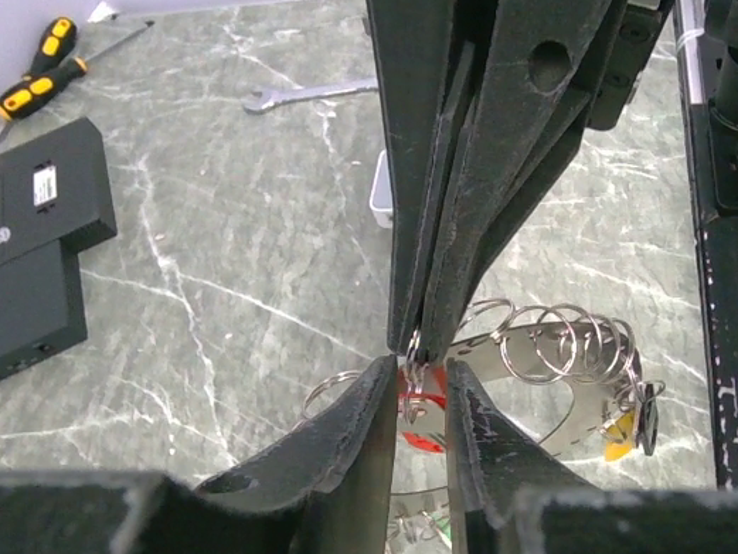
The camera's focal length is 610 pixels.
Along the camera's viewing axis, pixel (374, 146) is 56.1 centimeters out.
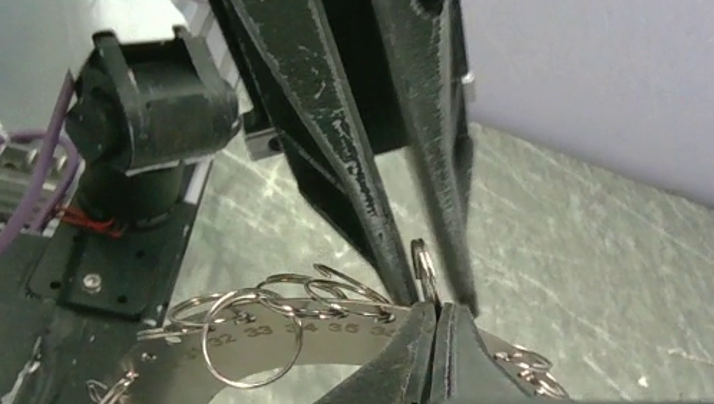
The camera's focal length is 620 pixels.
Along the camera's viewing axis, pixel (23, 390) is 39.6 centimeters out.
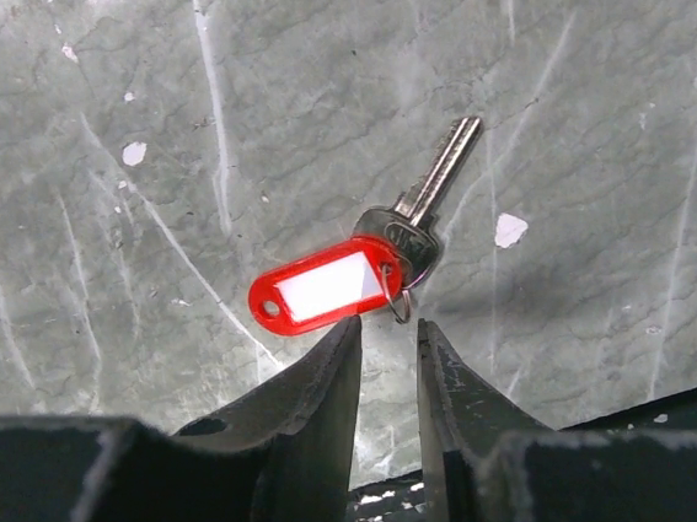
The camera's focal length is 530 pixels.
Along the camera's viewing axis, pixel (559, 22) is 12.3 centimeters out.
